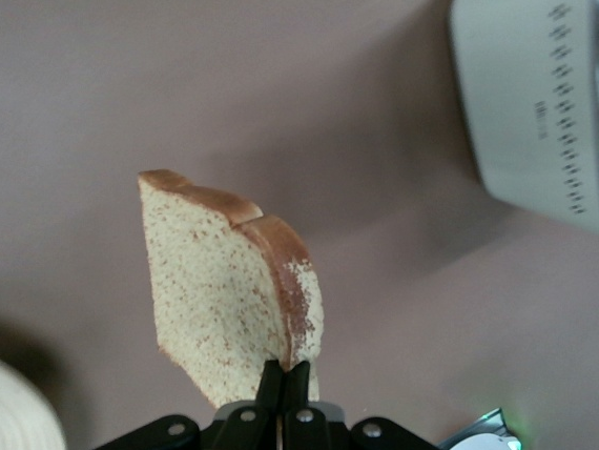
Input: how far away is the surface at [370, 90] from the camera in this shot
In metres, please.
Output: 0.408 m.
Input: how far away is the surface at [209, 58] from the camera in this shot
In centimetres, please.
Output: 36.3 cm.
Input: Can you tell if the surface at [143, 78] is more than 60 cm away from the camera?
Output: No.
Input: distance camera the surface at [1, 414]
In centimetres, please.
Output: 37.9 cm.
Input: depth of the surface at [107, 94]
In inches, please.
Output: 13.9 in.
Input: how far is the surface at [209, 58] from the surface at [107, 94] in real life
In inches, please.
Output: 3.6 in.
